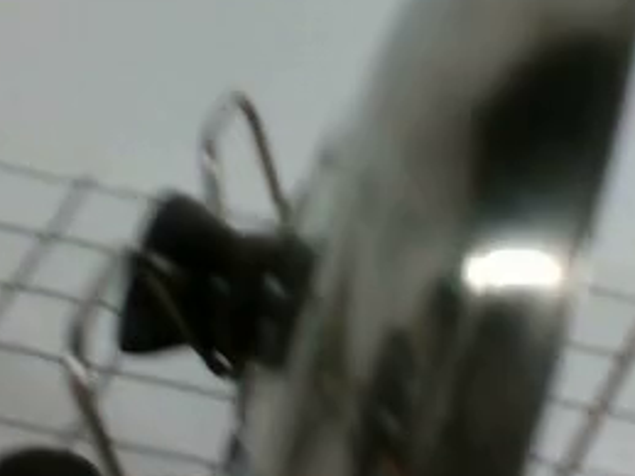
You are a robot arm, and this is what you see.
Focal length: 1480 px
How far is the point at (140, 33) from where the picture was taken? Use a full sentence. Answer: The point at (140, 33) sits 588 millimeters from the camera.
Determine whether the point at (163, 283) is positioned farther from the camera than the point at (47, 325). (yes/no) Answer: no
What is the distance between the point at (359, 8) and the point at (106, 450), measured point to point? Use a full sentence. Answer: From the point at (359, 8) to the point at (106, 450) it is 195 millimeters.
Estimate the distance between the camera and the point at (592, 354). Use a full sentence. Answer: The distance from the camera to the point at (592, 354) comes out to 625 millimeters.
The point at (106, 450) — depth? Use a full sentence. Answer: The distance between the lens and the point at (106, 450) is 506 millimeters.
How far does the camera sit from the point at (334, 11)? Use a full sentence. Answer: In this image, the depth of the point at (334, 11) is roughly 573 millimeters.
Depth of the point at (359, 8) from the viewer? Use a full sentence. Answer: From the viewpoint of this photo, the point at (359, 8) is 573 millimeters away.
